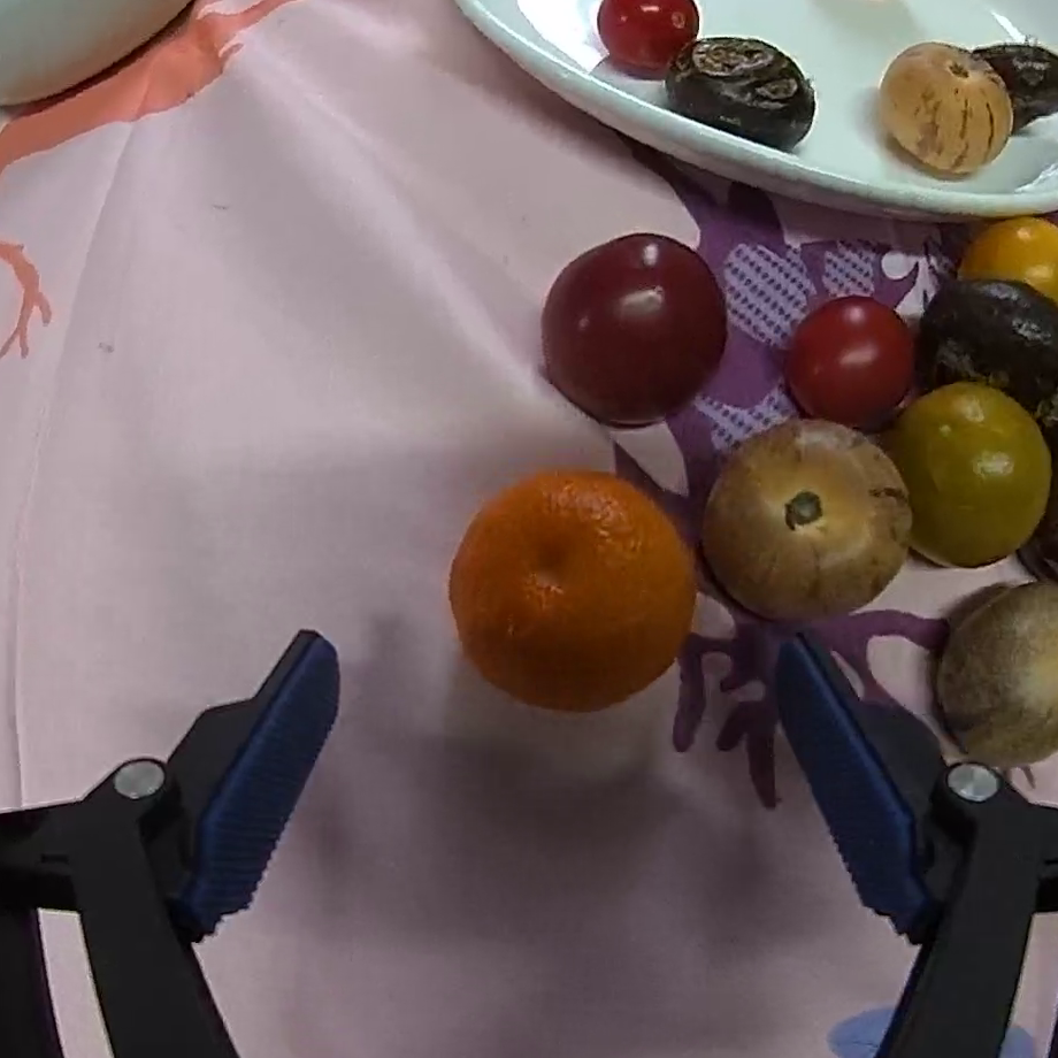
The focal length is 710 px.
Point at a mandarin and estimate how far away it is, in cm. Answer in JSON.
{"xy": [569, 585], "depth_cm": 11.7}
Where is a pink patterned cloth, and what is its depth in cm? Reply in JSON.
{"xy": [531, 965], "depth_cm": 11.9}
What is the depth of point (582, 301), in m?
0.138
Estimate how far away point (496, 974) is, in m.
0.118
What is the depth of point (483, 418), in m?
0.158
